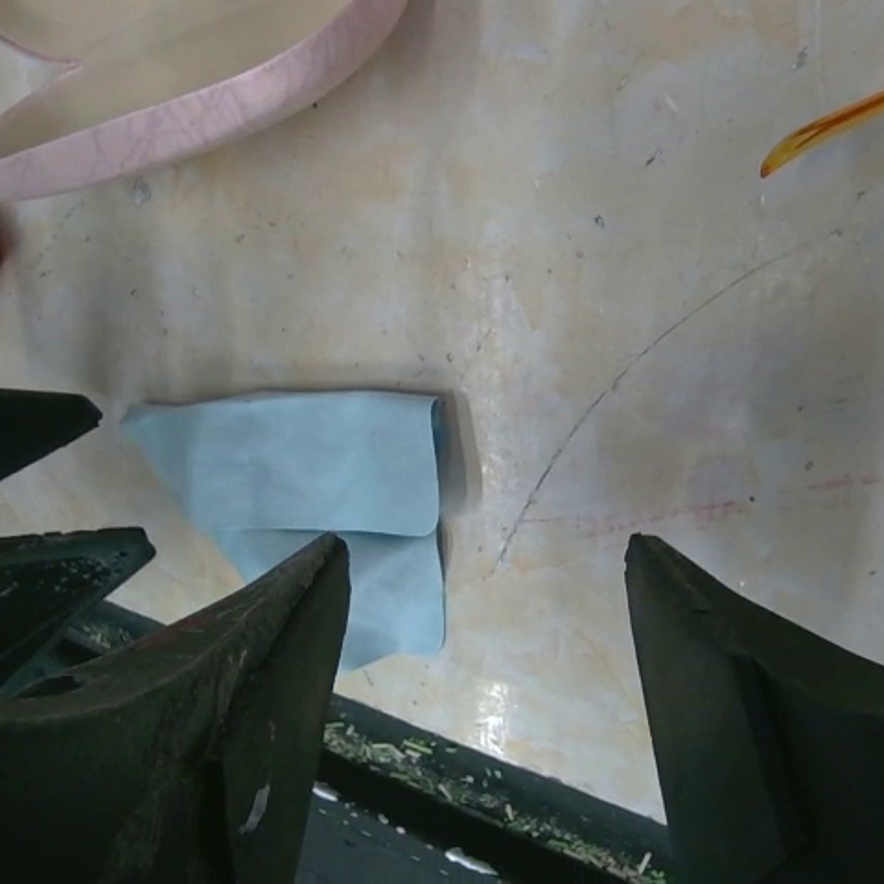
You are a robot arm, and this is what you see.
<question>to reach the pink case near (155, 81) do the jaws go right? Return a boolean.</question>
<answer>false</answer>
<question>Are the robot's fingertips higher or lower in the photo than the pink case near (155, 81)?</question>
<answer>The robot's fingertips are lower in the photo.</answer>
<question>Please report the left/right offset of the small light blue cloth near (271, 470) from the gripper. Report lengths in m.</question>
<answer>To be in line with the small light blue cloth near (271, 470), the fingertips should slide 0.069 meters to the left.</answer>
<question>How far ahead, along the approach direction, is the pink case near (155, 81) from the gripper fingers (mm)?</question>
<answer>Moving straight along its axis, the tool tip reaches the level of the pink case near (155, 81) after 141 millimeters.</answer>
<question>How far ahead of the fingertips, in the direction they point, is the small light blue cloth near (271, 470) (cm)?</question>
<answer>Only counting the approach direction, the small light blue cloth near (271, 470) is forward of the fingertip plane by 5.6 centimeters.</answer>
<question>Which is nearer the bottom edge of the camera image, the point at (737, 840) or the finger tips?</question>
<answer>The point at (737, 840) is closer to the bottom edge than the finger tips.</answer>
